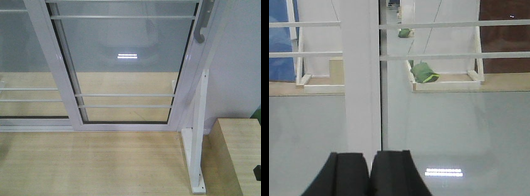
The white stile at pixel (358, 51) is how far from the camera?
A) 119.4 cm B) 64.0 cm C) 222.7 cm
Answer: B)
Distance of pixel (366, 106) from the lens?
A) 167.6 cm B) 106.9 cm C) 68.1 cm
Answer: C)
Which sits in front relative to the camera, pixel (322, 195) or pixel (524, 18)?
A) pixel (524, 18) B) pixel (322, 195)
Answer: B)
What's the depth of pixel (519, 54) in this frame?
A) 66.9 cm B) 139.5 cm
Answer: A)
